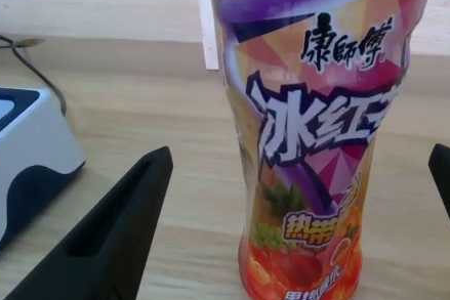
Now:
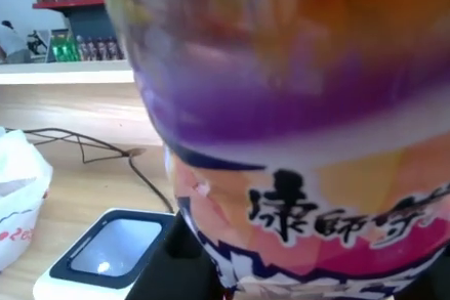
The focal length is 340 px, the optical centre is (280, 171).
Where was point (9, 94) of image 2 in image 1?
out of view
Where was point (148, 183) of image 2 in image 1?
[40, 76]
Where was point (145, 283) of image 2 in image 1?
on the gripper
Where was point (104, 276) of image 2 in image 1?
out of view
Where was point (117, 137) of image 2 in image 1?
[6, 25]
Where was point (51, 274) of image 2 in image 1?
out of view
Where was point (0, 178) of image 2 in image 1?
out of view
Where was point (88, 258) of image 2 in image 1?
out of view
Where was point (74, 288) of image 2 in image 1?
out of view
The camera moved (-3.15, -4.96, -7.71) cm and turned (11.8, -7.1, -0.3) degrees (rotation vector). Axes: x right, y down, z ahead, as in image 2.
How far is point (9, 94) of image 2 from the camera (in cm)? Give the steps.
Same point in image 1: out of view, so can't triangulate
Estimated depth ≈ 74.5 cm
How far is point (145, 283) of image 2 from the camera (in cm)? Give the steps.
Same point in image 1: it moves with the camera, so can't triangulate
Estimated depth ≈ 7.6 cm
